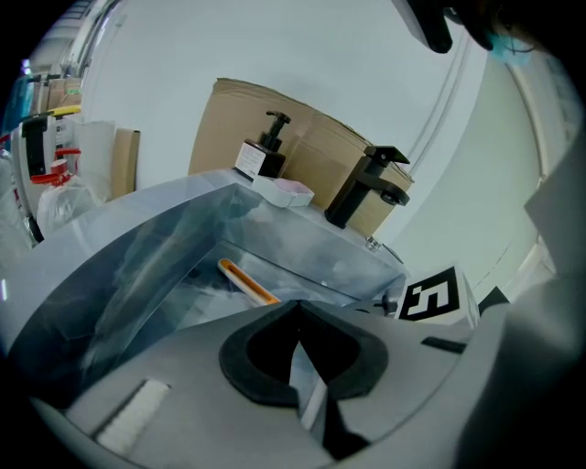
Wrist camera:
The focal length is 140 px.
(1) How far back from the lens is the black pump bottle?
Solution: I'd say 22.0 centimetres.
(2) How far from the camera would you say pixel x=344, y=327 is?
Solution: Roughly 6.4 centimetres.
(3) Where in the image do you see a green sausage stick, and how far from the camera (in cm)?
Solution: The camera can't see the green sausage stick from here.
(4) How far does the camera sit from pixel x=289, y=287?
Solution: It's roughly 26.6 centimetres from the lens.
